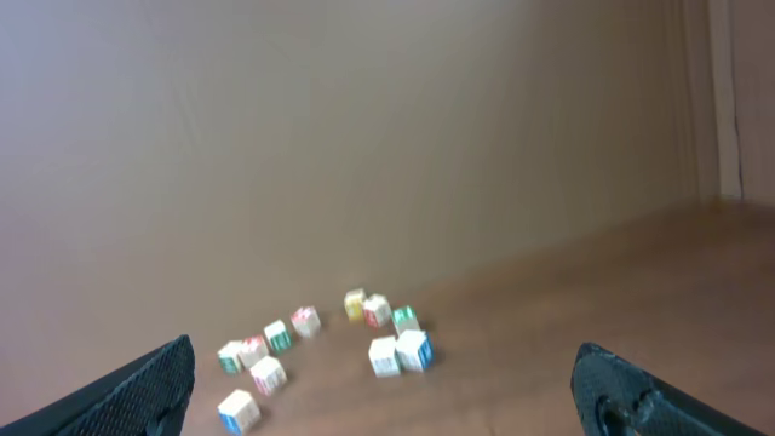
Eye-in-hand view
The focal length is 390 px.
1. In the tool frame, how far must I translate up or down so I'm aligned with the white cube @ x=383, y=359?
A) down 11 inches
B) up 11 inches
A
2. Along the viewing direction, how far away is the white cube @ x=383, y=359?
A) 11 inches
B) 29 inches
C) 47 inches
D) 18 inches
D
